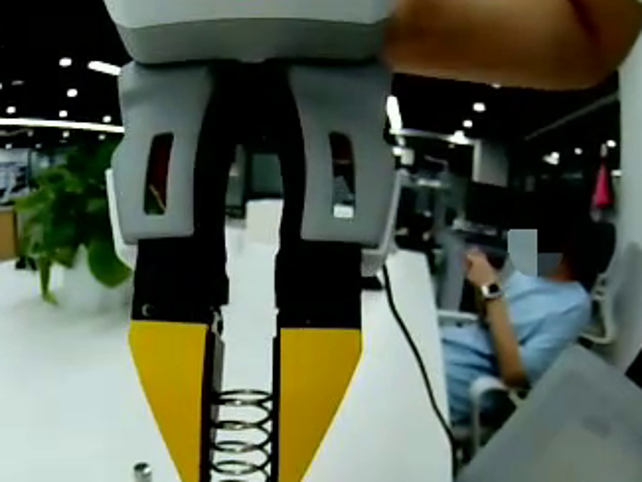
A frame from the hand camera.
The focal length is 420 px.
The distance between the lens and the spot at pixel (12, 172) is 4.952 m.
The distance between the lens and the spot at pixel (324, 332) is 0.103 m.
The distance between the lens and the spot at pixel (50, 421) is 0.318 m.
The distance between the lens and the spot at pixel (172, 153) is 0.114 m.
